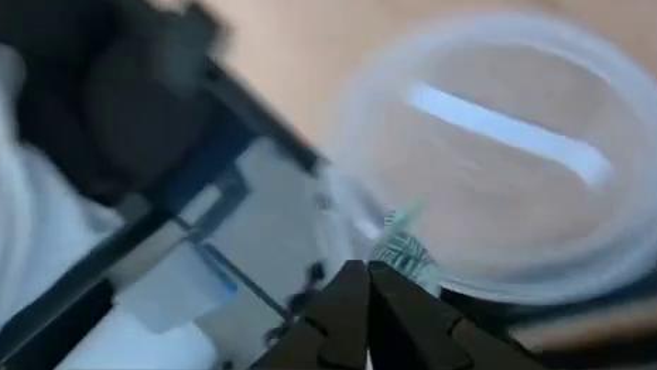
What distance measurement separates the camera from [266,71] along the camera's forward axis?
24.0cm

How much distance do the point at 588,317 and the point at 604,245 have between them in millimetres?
50

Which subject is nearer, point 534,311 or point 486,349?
point 486,349

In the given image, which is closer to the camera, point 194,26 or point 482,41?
point 482,41

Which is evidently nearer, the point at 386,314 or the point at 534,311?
the point at 386,314

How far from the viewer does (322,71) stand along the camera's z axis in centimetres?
22.6

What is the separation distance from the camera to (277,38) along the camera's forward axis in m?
0.22

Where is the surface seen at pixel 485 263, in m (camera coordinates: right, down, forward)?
(0.074, 0.037, 0.216)

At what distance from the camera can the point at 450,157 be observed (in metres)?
0.22

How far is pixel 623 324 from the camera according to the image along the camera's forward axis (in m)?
0.23

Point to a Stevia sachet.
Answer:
(403, 249)

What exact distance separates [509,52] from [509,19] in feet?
0.04

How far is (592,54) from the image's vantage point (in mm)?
166

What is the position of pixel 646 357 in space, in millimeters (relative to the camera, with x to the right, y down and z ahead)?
(152, 83, 218)

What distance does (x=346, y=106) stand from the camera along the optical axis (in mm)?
231

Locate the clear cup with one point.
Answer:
[515, 156]

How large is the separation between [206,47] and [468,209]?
151 millimetres

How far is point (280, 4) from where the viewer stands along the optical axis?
0.692ft
